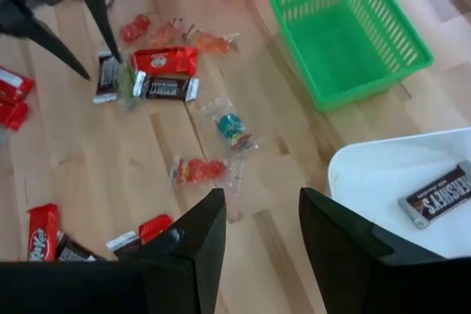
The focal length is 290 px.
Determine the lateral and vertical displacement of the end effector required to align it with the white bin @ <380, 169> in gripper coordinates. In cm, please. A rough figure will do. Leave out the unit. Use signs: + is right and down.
[12, 5]
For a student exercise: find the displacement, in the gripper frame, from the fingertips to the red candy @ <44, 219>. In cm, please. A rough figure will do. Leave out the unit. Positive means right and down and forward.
[-22, 11, 16]
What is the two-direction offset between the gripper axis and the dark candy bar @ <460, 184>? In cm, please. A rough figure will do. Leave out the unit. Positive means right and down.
[19, 6]
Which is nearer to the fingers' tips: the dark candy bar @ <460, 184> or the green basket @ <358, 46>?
dark candy bar
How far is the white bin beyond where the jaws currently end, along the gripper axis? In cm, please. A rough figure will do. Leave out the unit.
16
